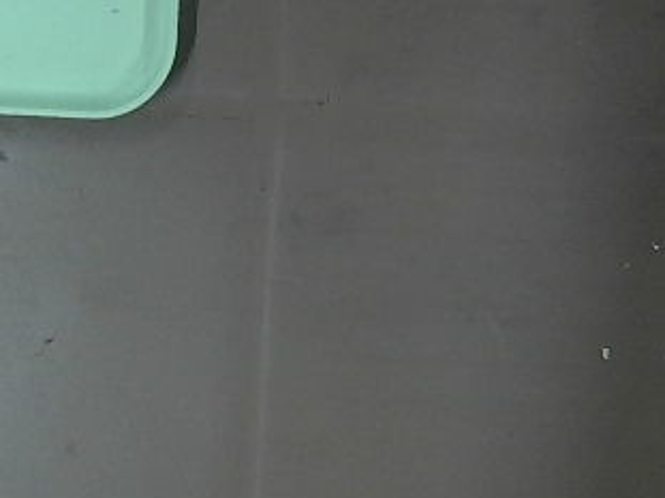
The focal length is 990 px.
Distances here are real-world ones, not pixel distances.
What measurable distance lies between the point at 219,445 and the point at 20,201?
0.465 ft

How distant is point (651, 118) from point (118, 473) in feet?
0.934

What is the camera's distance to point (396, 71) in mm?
431

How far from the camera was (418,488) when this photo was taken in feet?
1.525

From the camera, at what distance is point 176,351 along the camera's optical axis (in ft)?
1.446

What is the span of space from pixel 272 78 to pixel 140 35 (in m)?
0.059

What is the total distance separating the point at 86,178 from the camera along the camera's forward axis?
423 millimetres

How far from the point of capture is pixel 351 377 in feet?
1.483

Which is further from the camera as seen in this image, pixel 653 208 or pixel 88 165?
pixel 653 208

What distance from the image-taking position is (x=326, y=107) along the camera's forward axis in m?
0.431

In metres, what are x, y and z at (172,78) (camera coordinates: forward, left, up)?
(0.420, 0.068, 0.073)

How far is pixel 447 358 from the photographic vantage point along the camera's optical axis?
17.94 inches

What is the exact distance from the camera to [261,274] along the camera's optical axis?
0.439 meters

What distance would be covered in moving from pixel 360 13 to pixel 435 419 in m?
0.185

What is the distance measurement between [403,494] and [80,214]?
0.645 feet

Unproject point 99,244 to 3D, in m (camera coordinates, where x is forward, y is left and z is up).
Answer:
(0.429, 0.102, 0.002)

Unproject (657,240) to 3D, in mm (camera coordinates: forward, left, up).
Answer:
(457, -144, 4)

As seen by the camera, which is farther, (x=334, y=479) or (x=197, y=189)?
(x=334, y=479)

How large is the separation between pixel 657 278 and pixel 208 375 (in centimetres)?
20.6

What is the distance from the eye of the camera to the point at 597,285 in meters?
0.458
